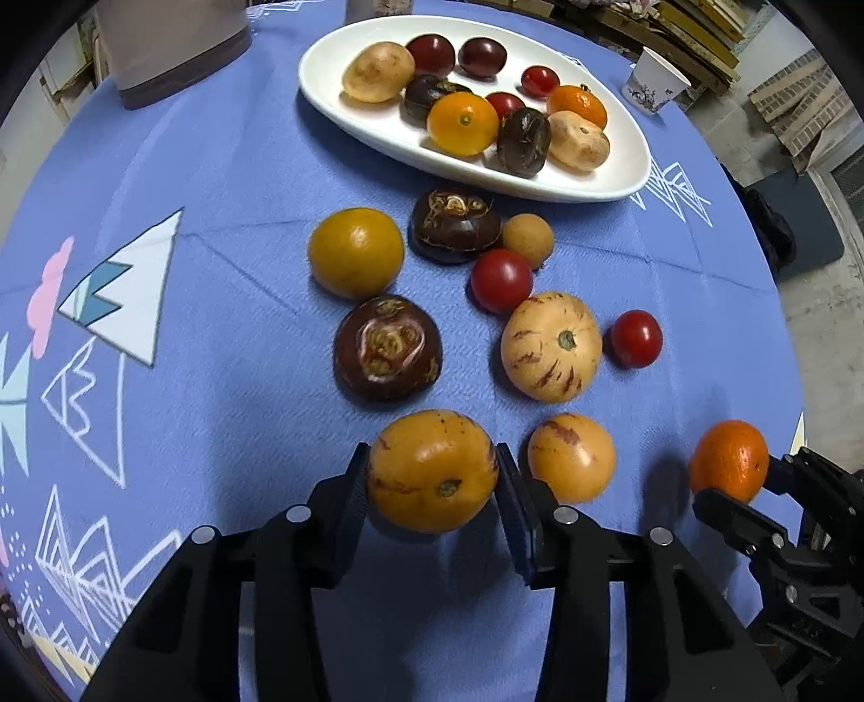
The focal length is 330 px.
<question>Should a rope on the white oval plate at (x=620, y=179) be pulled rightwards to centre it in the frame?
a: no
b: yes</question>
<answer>a</answer>
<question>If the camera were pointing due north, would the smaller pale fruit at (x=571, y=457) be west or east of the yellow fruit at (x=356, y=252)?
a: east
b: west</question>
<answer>a</answer>
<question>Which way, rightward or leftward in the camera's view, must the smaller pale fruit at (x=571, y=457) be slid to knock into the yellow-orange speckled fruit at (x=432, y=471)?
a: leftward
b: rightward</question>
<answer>a</answer>
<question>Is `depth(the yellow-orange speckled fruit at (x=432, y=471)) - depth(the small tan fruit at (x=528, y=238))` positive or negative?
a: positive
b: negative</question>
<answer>b</answer>
